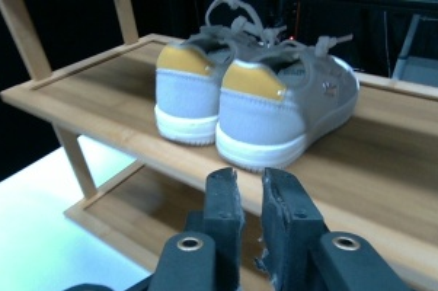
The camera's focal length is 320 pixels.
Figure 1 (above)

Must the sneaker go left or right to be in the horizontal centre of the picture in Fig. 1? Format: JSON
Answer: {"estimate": "left"}
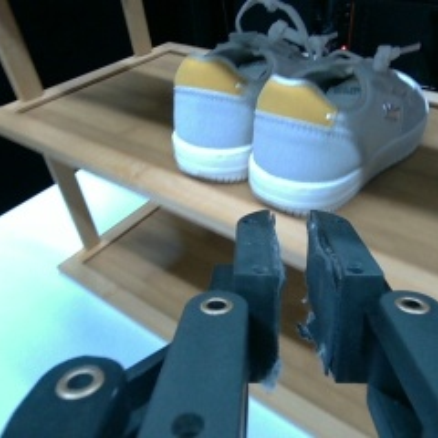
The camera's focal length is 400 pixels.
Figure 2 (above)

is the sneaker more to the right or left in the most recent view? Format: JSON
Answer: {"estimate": "right"}
